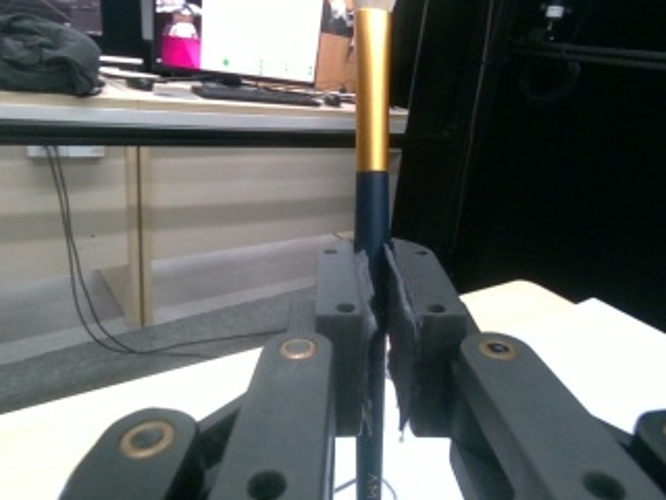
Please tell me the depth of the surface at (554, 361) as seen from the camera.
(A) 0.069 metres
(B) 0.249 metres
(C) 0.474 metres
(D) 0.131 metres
C
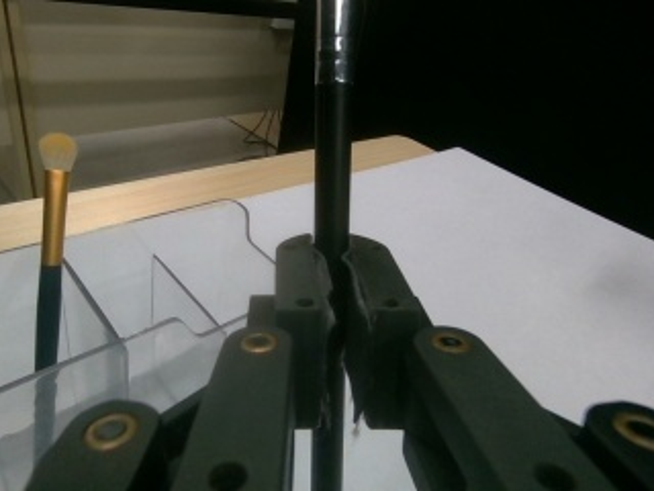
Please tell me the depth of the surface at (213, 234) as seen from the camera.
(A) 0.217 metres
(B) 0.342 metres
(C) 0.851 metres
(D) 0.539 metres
A
